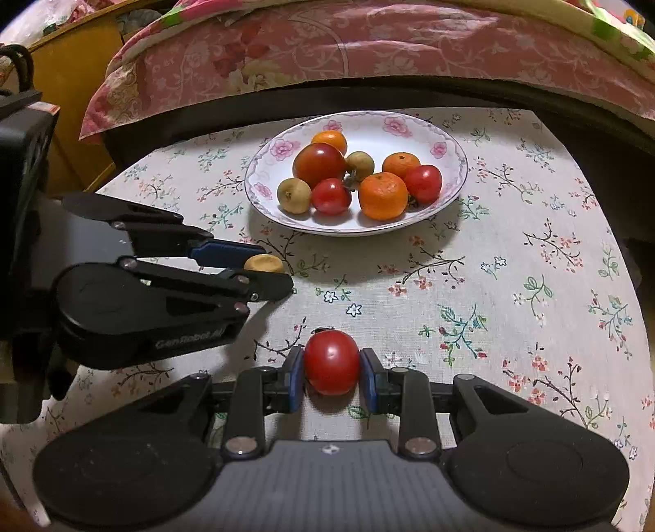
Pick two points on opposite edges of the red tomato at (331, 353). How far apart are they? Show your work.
True size ≈ 3.0 cm
Edges: (331, 330), (331, 395)
Size in pixels = 395 - 330 = 65 px
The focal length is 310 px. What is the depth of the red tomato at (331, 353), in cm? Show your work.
Depth = focal length · true size / size in pixels = 310 · 3.0 / 65 = 14.3 cm
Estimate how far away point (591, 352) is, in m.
0.142
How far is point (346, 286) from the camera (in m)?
0.201
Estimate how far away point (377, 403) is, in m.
0.098
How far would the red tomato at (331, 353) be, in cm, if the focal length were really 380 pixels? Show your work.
Depth = focal length · true size / size in pixels = 380 · 3.0 / 65 = 17.5 cm
